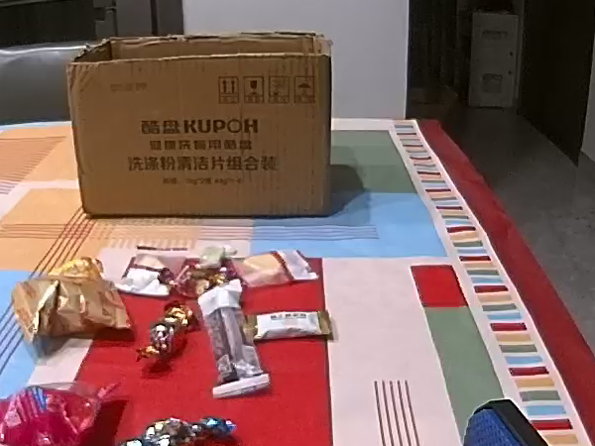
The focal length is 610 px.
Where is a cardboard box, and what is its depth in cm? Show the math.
Location: (185, 126)
Edges: (74, 129), (330, 122)
Apparent span = √((330 − 74)² + (129 − 122)²) = 256 px
True span ≈ 22.9 cm
Depth = focal length × true span ÷ apparent span = 610 × 22.9 ÷ 256 = 54.6 cm
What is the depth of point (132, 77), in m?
0.516
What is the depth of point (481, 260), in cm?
47.2
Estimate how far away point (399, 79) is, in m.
1.561
